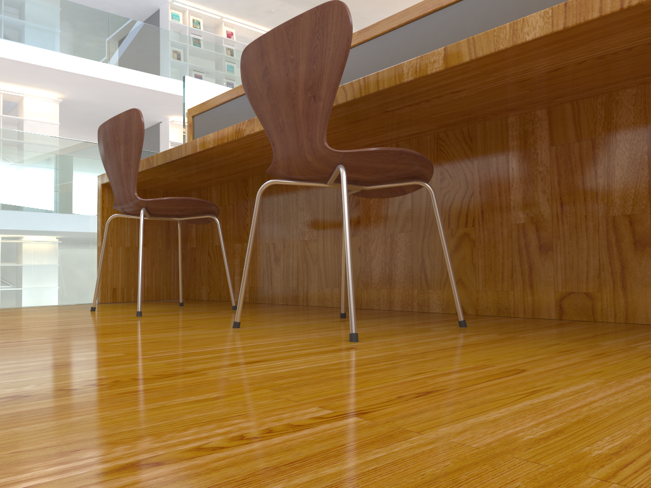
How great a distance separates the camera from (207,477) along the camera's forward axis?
0.37 meters

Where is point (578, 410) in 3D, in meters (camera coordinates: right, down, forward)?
(0.24, 0.16, 0.53)

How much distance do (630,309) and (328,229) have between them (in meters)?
1.09

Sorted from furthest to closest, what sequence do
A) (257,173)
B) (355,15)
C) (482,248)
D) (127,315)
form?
(355,15), (257,173), (127,315), (482,248)

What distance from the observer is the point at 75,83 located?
771 cm

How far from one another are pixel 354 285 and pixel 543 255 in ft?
2.35

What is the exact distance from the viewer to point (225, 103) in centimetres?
278

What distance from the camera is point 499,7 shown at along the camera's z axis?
1657 mm

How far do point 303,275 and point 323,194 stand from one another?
0.33m

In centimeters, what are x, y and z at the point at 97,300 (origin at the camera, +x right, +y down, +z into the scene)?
(-107, 27, 265)

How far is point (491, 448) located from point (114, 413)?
35 centimetres

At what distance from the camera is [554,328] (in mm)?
1258

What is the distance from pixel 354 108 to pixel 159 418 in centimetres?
110

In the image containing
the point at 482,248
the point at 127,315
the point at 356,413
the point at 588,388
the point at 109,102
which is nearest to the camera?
the point at 356,413

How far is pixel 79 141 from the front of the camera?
2.64 metres

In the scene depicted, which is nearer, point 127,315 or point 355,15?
point 127,315

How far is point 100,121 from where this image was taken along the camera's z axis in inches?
380

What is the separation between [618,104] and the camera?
1.36 meters

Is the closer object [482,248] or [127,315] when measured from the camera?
[482,248]

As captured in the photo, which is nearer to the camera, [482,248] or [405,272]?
[482,248]

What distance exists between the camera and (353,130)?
66.9 inches

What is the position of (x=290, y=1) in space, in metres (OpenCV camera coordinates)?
(-0.59, -4.12, 9.57)

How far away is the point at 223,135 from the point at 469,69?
2.99ft
